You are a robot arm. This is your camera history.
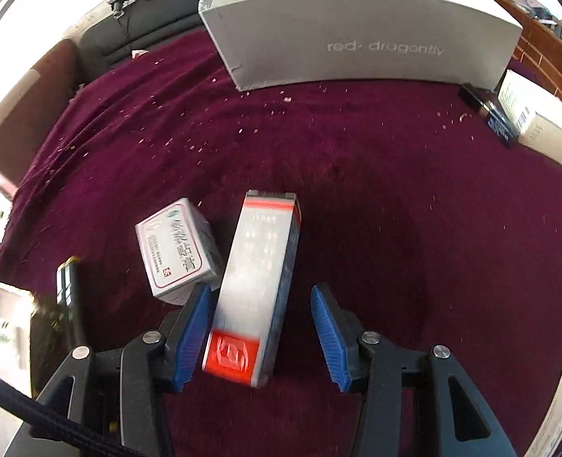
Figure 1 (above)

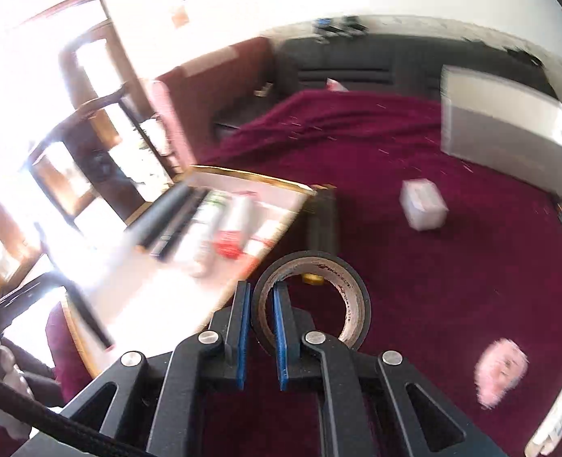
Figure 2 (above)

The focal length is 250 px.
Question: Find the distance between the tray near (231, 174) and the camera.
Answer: About 36.8cm.

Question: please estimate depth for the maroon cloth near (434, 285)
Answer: That's 21.5cm.

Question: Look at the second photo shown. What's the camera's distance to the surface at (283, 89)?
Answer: The surface at (283, 89) sits about 149.3cm away.

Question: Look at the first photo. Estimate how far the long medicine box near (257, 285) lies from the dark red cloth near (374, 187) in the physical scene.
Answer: That's roughly 9.7cm.

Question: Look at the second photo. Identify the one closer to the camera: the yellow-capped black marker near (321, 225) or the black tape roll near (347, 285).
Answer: Looks like the black tape roll.

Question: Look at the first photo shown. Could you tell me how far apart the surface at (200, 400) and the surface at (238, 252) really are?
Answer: Roughly 9.2cm in a straight line.

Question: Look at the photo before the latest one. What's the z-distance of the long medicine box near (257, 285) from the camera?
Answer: Maybe 11.1cm.

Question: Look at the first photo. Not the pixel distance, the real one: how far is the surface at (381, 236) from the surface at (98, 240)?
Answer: Looks like 22.1cm.

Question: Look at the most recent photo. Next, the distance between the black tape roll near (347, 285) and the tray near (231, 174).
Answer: Straight line: 28.9cm.

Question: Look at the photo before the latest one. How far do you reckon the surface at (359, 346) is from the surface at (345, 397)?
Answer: I'd say 5.7cm.

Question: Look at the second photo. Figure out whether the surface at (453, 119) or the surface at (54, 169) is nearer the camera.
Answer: Should be the surface at (453, 119).

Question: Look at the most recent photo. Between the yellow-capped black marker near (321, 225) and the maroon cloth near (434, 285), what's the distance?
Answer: Approximately 14.6cm.

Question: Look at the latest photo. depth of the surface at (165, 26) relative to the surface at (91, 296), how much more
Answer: About 145.2cm.

